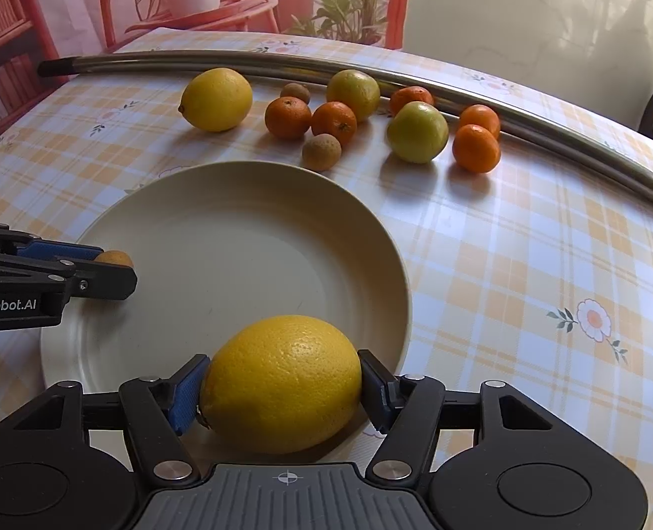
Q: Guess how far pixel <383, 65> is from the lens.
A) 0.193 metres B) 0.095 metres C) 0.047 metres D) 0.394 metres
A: D
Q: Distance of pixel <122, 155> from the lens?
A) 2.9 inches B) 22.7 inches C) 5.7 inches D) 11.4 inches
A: D
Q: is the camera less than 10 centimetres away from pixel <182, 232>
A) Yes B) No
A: B
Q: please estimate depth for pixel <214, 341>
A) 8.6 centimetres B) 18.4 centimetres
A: B
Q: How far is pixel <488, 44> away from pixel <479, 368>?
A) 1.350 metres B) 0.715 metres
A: A
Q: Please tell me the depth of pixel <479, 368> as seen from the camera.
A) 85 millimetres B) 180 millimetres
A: B
